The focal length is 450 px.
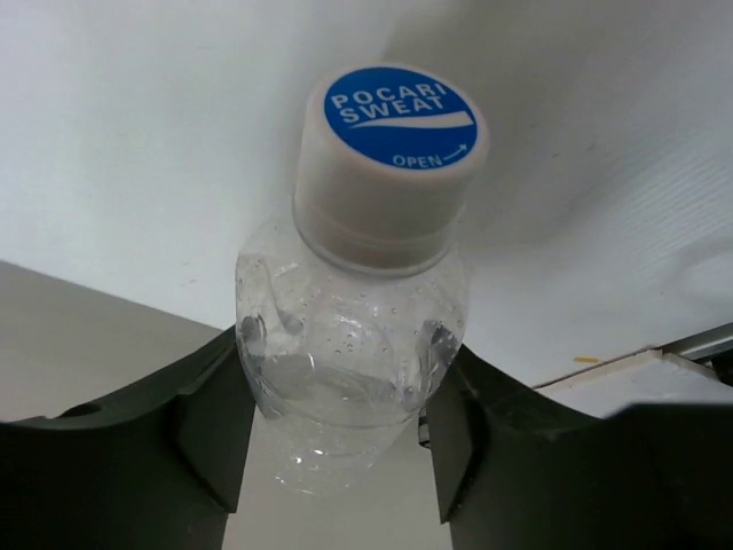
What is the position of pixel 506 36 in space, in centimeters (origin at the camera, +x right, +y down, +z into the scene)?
(3.3, -5.4, 10.0)

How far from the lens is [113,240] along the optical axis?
0.627ft

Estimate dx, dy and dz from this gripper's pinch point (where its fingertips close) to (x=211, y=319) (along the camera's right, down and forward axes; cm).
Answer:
(-7.5, 0.5, 9.8)

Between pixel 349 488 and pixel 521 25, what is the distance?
0.33 meters

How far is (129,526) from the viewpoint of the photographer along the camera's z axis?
6.0cm

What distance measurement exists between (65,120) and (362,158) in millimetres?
115

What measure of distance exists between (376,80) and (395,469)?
1.134ft

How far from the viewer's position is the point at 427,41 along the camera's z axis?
103 millimetres

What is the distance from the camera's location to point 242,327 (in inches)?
4.29

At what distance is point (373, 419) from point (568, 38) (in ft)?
0.32

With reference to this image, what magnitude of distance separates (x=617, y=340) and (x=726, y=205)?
95 mm

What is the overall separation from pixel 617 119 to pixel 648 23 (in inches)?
0.96

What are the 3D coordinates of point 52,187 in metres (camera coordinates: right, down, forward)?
(-0.114, -0.034, 0.166)

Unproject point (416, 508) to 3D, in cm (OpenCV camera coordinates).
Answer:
(4.7, 18.4, 36.0)

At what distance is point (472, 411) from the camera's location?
0.07 metres

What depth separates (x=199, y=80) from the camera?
4.70 inches

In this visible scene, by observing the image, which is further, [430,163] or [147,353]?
[147,353]

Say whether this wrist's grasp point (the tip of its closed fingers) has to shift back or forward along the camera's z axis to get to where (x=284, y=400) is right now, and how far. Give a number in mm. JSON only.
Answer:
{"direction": "back", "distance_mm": 42}

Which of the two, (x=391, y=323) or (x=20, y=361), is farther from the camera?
(x=20, y=361)

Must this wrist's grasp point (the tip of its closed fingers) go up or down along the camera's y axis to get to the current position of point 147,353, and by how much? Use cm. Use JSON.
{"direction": "down", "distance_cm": 3.6}

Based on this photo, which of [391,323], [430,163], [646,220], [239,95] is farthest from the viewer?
[646,220]

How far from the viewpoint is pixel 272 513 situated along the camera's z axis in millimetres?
312

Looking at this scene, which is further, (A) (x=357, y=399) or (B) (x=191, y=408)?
(A) (x=357, y=399)

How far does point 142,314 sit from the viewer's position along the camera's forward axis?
0.33m

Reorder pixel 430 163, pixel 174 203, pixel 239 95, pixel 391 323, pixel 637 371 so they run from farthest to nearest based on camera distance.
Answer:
pixel 637 371 > pixel 174 203 > pixel 239 95 > pixel 391 323 > pixel 430 163

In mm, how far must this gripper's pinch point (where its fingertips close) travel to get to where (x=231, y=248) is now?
66

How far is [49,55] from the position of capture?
4.65 inches
